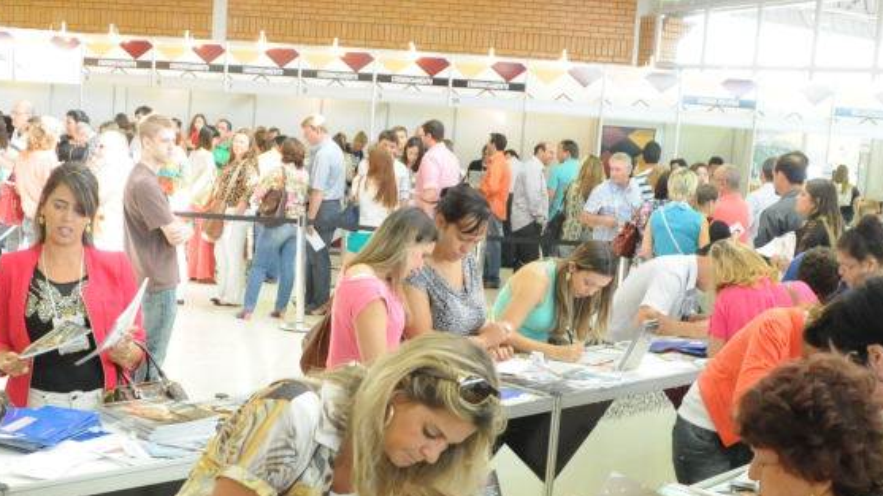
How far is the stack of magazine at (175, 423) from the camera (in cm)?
338.9
